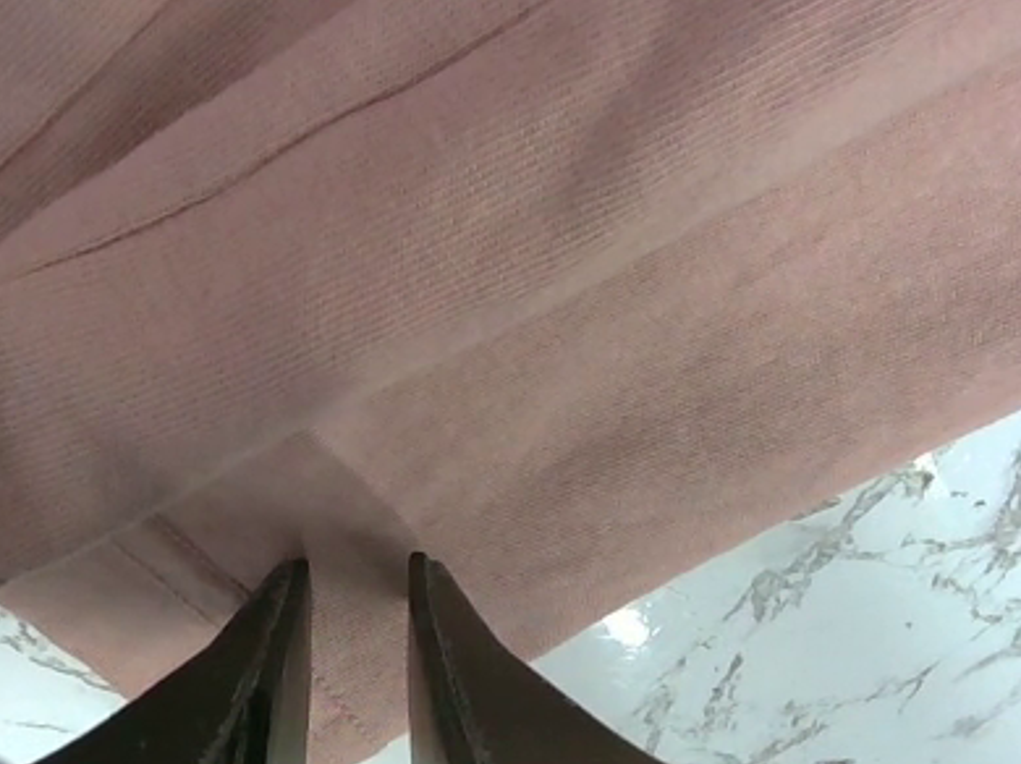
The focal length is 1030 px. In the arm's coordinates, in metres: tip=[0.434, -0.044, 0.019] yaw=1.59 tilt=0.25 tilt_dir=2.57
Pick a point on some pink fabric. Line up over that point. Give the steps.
Pink fabric: at (161, 210)
Going straight down, the gripper lands at: (352, 569)
Gap right in the picture ≈ -0.019 m
Gap up in the picture ≈ 0.067 m
Picture right, in the arm's axes = (cos(yaw), sin(yaw)) = (cos(1.59), sin(1.59)) = (-0.019, 1.000)
Picture up, in the arm's axes = (-sin(yaw), cos(yaw)) = (-1.000, -0.019)
Move = gap right * picture right + gap up * picture up = -0.019 * (-0.019, 1.000) + 0.067 * (-1.000, -0.019) = (-0.067, -0.020) m
Goal = tip + move = (0.434, -0.044) + (-0.067, -0.020) = (0.367, -0.064) m
Length of the move = sqrt((-0.067)^2 + (-0.020)^2) = 0.070 m
Lined up before moving (within 0.02 m)? 0.070 >= 0.02, so no
